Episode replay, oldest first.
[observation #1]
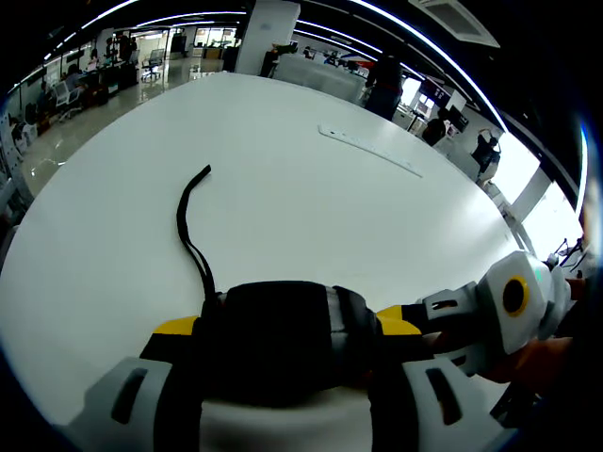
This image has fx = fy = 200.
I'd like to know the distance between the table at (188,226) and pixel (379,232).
213 mm

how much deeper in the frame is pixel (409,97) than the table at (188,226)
3033 mm

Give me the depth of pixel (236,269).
151 mm

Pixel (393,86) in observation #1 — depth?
1883 mm

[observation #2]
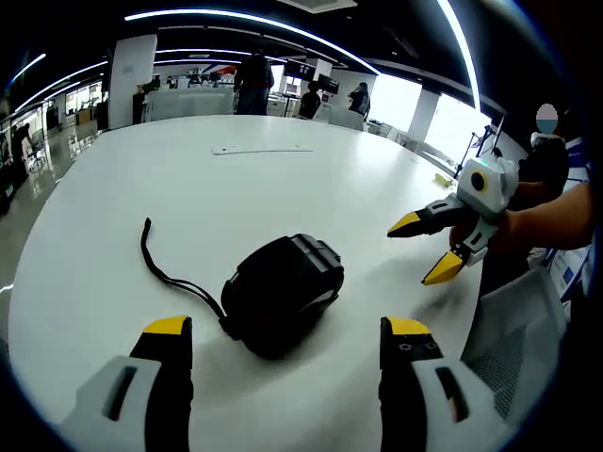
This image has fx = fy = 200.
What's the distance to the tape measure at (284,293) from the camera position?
104 mm

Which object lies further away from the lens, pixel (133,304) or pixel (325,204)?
pixel (325,204)

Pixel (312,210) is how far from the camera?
311 mm

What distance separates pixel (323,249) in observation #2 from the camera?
131 mm

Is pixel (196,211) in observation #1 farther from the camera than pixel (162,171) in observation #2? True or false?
false

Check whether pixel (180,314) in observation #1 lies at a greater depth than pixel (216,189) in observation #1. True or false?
false

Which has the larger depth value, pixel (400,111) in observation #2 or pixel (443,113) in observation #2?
pixel (400,111) in observation #2

